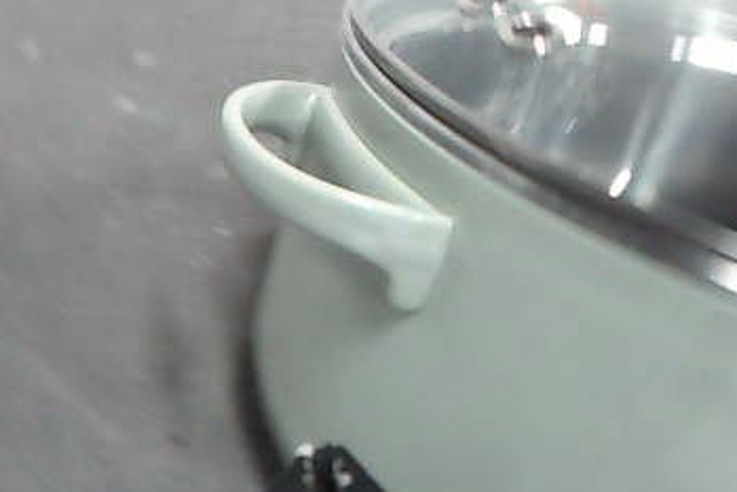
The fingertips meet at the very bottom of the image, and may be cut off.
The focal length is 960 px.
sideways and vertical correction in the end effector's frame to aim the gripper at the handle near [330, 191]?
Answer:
right 0.001 meters, up 0.021 meters
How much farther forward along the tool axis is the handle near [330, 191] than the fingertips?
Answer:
0.079 meters
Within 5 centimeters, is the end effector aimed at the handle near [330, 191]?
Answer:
yes
